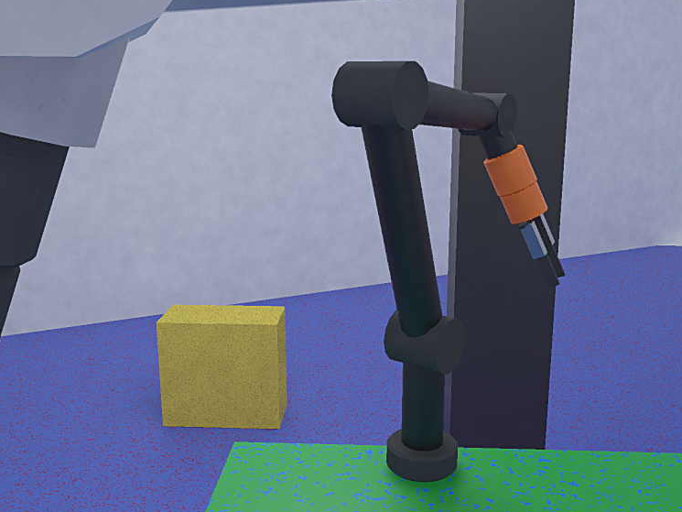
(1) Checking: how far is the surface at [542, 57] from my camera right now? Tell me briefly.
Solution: Looks like 5.0 ft.
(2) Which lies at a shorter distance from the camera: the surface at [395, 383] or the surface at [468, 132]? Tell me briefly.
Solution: The surface at [468, 132], it seems.
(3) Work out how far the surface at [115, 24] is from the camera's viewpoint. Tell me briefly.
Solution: Around 0.6 ft.
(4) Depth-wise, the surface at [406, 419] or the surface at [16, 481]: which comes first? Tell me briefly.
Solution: The surface at [406, 419], it seems.
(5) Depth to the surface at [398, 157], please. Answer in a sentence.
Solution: Its depth is about 2.7 ft.
